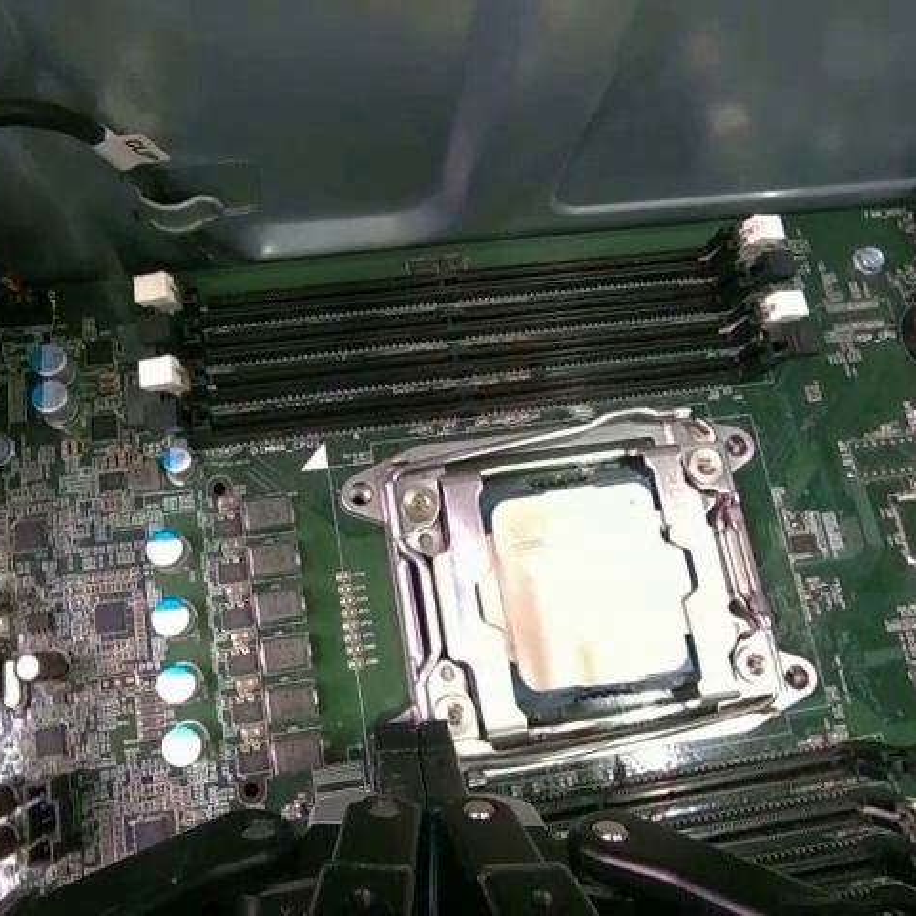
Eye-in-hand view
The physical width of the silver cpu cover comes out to eight centimetres.
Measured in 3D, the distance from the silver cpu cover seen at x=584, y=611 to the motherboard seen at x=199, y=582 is nine centimetres.
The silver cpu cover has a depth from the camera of seventeen centimetres.
